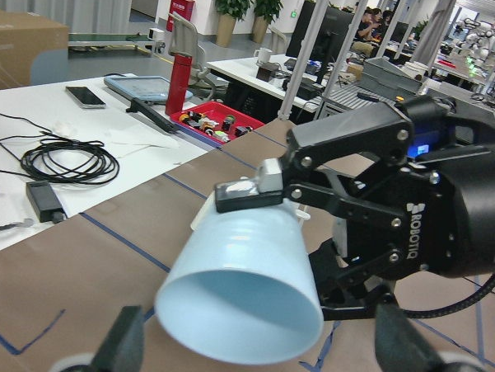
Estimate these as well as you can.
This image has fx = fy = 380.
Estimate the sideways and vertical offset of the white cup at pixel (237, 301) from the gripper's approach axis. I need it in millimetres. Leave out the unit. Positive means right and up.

[-10, -27]

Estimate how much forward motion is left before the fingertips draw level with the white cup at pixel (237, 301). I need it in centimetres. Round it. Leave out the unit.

7

